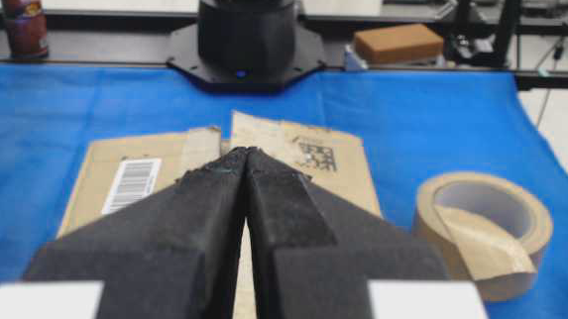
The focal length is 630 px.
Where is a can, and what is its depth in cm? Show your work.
Pixel: (26, 13)
Edge pixels: (3, 19), (43, 12)
Apparent size = √((43 - 3)² + (19 - 12)²) = 41 px
Actual size ≈ 5.2 cm
Depth = focal length × actual size / apparent size = 630 × 5.2 / 41 = 79.9 cm
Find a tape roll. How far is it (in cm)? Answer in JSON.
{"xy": [485, 232], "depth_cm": 10.1}
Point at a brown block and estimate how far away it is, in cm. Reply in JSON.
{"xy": [397, 43], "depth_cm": 82.4}
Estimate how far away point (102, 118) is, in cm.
67.8
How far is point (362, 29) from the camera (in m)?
0.899
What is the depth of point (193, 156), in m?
0.436
